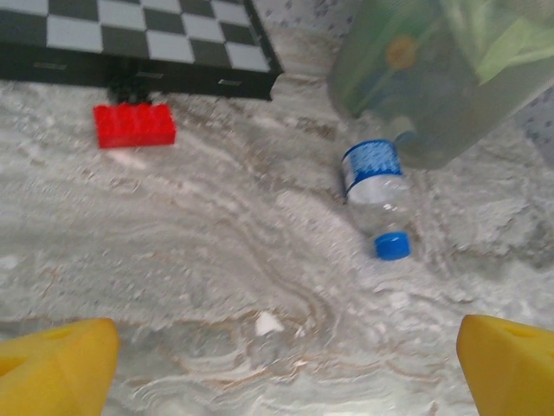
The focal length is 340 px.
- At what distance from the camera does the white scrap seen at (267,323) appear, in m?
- About 0.258 metres.
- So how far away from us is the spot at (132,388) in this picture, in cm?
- Approximately 20.6 centimetres.
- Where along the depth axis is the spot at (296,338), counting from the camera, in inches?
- 10.2 inches or so.
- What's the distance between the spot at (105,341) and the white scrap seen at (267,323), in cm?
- Approximately 18.2 centimetres.
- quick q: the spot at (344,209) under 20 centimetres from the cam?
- no
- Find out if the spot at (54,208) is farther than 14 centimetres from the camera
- yes
